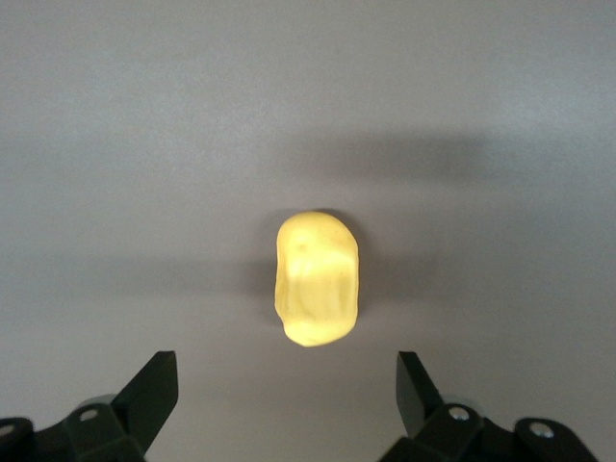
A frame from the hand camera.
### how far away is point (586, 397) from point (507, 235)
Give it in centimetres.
14.8

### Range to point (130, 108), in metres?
0.245

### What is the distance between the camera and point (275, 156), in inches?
9.8

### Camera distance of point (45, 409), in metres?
0.302

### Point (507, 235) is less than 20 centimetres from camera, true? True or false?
False.

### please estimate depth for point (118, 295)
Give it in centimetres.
27.6

